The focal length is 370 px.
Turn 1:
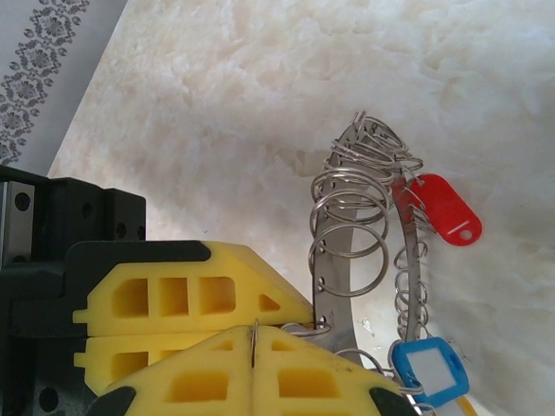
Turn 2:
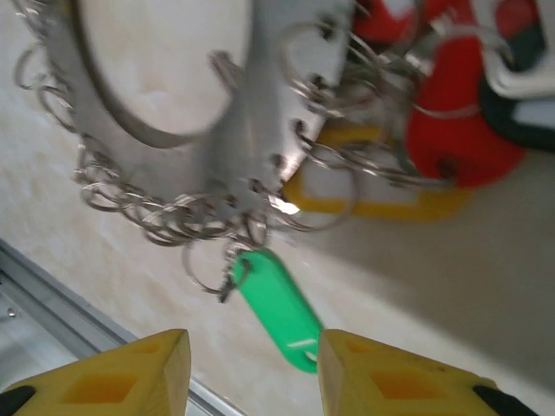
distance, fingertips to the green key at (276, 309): 4 cm.
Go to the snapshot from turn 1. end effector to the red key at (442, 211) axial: 12 cm.
